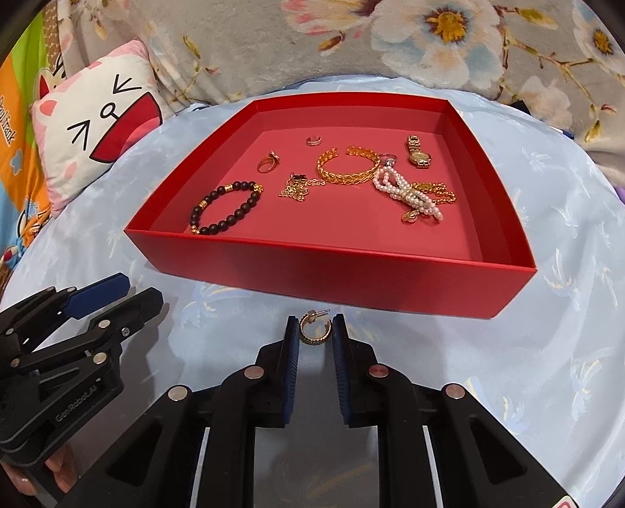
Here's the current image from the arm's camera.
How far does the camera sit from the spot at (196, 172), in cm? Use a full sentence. Seen from the camera, the spot at (196, 172) lies at a depth of 20.3 cm.
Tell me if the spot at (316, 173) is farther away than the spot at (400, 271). yes
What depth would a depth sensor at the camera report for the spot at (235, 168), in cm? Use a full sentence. From the look of it, the spot at (235, 168) is 25.3 cm from the camera.
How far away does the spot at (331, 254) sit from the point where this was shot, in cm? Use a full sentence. The camera is separated from the spot at (331, 254) by 10.3 cm.
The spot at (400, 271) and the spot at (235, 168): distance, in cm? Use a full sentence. The spot at (235, 168) lies at a distance from the spot at (400, 271) of about 21.8 cm.
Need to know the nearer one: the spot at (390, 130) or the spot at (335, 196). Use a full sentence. Of the spot at (390, 130) and the spot at (335, 196), the shallower in depth is the spot at (335, 196).
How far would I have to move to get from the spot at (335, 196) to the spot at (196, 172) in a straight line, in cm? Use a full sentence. The spot at (335, 196) and the spot at (196, 172) are 12.8 cm apart.
